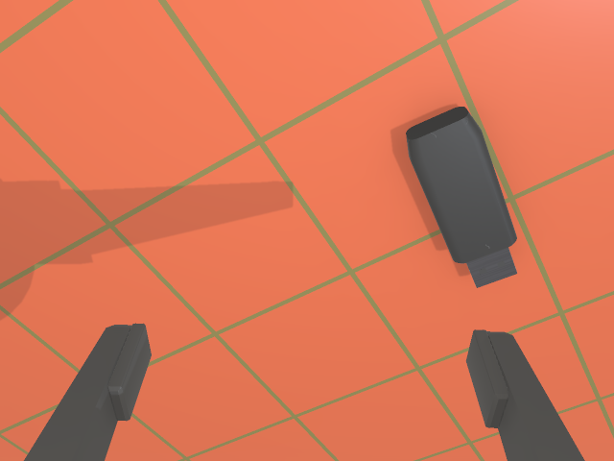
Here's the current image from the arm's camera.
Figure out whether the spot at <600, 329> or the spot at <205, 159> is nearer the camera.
The spot at <205, 159>.
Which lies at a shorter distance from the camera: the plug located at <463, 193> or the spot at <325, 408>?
The plug located at <463, 193>.
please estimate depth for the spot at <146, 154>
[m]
0.140 m.
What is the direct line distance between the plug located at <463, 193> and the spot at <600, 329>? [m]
0.080 m.
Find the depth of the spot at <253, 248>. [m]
0.157 m.
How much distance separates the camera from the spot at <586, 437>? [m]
0.211 m.
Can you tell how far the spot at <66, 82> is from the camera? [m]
0.129 m.
